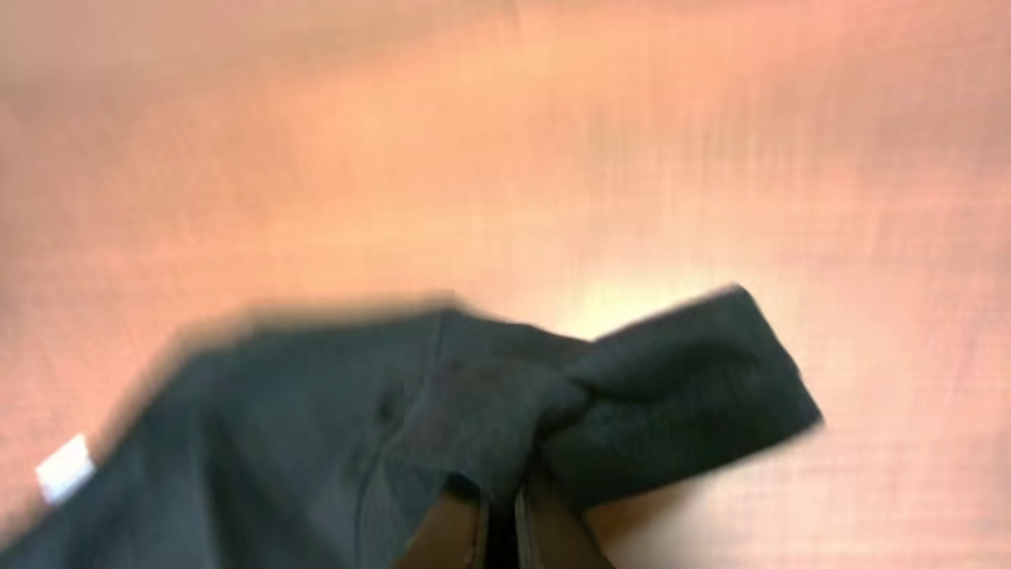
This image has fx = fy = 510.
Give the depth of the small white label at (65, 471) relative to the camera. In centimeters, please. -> Roughly 26.6 centimeters
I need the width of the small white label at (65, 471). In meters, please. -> Roughly 0.030 meters
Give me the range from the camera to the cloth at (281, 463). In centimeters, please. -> Roughly 24.1 centimeters
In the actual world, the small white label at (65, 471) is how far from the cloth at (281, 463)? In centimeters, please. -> Roughly 12.8 centimeters
